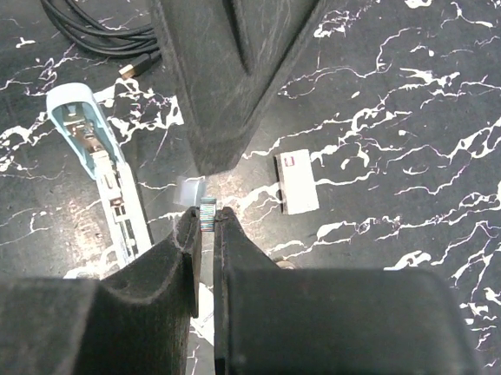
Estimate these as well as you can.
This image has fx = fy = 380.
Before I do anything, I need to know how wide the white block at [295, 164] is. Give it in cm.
Around 3.0 cm, I'd say.
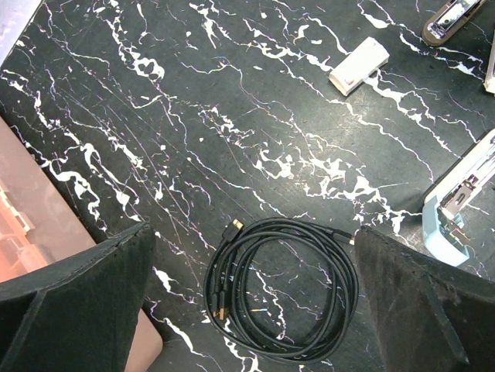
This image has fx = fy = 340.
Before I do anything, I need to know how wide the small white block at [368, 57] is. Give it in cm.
Around 2.9 cm, I'd say.
